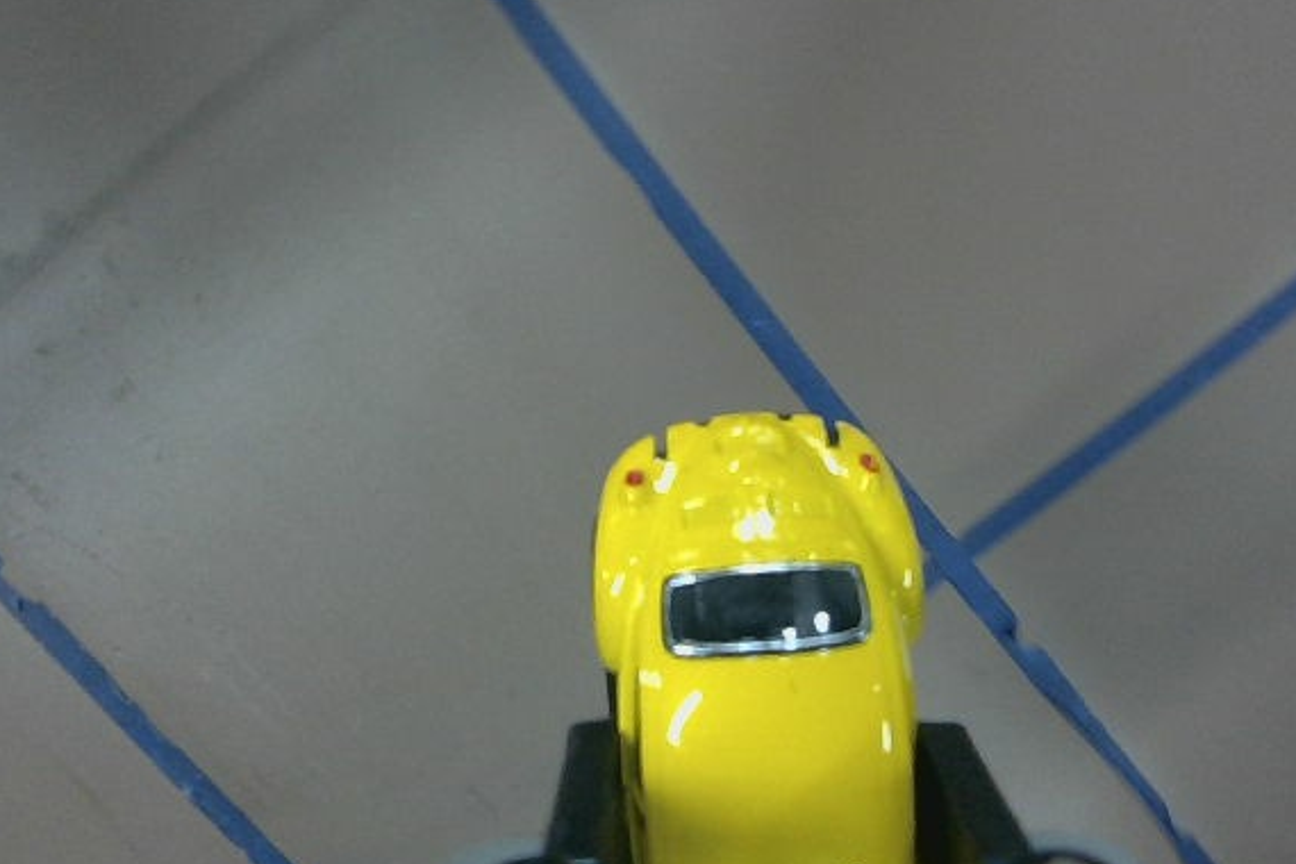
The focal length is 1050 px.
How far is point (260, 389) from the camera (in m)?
0.326
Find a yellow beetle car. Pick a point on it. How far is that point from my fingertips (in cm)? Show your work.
Where the fingertips would meet: pixel (769, 790), depth ≈ 16.0 cm
Yellow beetle car: pixel (758, 555), depth ≈ 14.3 cm
Ahead = object depth − fingertip depth = 14.3 − 16.0 = -1.7 cm
Right of the fingertips ≈ -0.3 cm
Down from the fingertips ≈ -3.8 cm
Distance = √(ahead² + right² + down²) = √((-1.7)² + (-0.3)² + (-3.8)²) = 4.2 cm
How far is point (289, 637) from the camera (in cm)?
34.0
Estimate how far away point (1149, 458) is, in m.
0.334
